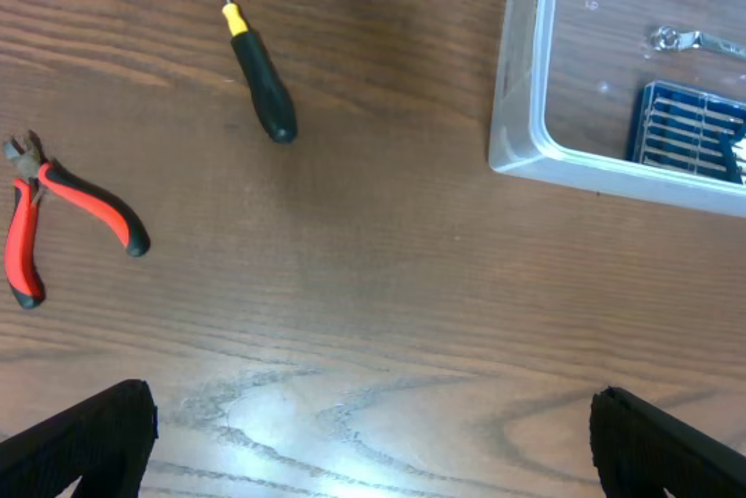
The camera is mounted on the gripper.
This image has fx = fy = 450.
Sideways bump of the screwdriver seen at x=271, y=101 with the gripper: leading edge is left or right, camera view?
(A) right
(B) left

(B)

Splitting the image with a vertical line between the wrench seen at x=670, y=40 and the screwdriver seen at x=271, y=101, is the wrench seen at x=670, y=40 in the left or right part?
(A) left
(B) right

(B)

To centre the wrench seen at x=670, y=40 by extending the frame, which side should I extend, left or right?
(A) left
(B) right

(B)

